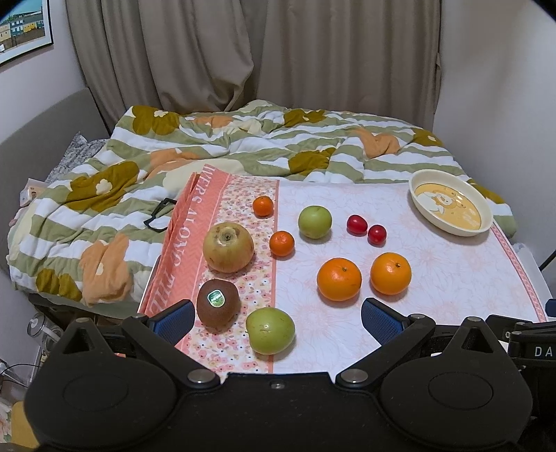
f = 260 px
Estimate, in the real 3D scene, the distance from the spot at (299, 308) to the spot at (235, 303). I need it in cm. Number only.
8.3

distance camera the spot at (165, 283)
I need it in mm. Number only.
335

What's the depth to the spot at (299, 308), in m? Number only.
0.327

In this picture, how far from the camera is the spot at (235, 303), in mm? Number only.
306

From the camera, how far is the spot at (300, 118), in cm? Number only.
121.1

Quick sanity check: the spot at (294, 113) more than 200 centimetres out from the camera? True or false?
false

